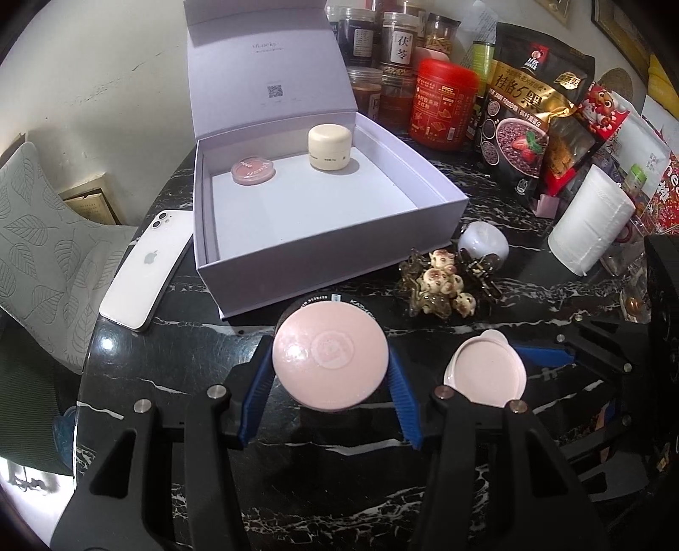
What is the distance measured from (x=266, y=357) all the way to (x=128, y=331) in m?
0.169

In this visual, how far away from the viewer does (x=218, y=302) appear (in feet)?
0.569

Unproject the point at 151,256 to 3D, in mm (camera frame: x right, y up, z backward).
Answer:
(-180, 15, -216)

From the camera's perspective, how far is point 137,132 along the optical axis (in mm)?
469

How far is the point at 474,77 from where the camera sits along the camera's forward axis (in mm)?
276

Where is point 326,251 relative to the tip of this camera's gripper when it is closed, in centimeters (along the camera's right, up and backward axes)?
(-0.3, 4.8, -5.0)

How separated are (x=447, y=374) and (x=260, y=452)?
13.0 cm

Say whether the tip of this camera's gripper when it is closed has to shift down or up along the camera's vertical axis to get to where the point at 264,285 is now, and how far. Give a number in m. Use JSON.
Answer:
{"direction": "up", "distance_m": 0.025}

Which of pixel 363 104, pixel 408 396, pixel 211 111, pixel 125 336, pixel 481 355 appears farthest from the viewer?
pixel 363 104

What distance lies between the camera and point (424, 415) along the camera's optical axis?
0.069 metres

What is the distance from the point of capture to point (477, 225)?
0.702ft

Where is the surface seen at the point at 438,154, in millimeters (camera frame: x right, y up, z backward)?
(176, 193, -375)

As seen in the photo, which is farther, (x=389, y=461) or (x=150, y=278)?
(x=150, y=278)

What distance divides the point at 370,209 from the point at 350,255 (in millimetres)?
96

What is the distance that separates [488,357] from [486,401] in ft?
0.104

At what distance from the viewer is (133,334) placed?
0.173m

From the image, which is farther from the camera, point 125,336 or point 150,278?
point 150,278

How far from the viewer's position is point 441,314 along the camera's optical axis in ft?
0.580

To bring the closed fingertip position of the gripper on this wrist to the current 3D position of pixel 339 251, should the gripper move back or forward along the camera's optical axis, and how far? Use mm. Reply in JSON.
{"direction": "forward", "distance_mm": 55}

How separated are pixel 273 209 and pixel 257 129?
12.5 cm

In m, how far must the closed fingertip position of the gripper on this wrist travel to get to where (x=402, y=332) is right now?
0.080

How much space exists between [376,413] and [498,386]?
85 mm

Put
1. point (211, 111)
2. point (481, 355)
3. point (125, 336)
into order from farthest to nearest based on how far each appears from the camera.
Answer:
1. point (211, 111)
2. point (125, 336)
3. point (481, 355)

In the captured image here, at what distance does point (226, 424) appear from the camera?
0.211 ft

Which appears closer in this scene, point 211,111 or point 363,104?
point 211,111

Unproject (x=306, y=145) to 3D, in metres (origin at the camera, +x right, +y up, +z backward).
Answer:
(-0.035, 0.178, -0.335)

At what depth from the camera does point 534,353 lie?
136 mm
